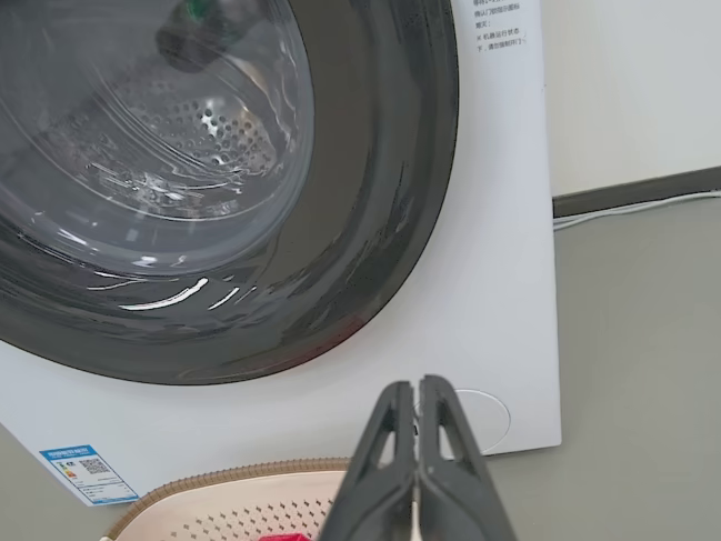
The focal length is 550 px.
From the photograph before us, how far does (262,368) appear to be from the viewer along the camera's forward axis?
50.9 cm

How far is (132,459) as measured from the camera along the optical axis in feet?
2.13

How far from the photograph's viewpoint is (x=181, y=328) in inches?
19.72

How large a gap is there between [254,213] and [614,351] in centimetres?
51.2

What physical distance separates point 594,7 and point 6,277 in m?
0.82

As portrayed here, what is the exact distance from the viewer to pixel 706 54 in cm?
82.8

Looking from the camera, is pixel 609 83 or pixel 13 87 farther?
pixel 609 83

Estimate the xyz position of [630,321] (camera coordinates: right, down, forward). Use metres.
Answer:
(0.386, 0.071, 0.748)

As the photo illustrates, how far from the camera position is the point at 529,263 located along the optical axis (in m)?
0.47

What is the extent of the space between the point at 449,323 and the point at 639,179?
2.037 ft

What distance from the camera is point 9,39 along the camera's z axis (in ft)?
1.52

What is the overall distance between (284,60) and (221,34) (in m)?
0.05

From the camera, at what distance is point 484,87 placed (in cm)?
40.4

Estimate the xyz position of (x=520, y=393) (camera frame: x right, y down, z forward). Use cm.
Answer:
(16.7, 12.8, 54.7)

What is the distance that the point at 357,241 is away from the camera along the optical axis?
442 millimetres

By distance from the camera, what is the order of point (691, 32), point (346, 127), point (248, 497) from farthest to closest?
1. point (691, 32)
2. point (248, 497)
3. point (346, 127)

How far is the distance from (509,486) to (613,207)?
60.5cm

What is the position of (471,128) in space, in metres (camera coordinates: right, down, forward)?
(0.084, -0.105, 0.420)

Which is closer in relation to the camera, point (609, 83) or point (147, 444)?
point (147, 444)

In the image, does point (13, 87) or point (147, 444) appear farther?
point (147, 444)

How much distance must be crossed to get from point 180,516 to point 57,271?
26.2 centimetres

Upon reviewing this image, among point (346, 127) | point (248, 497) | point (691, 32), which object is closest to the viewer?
point (346, 127)

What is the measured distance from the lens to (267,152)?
47.0 cm
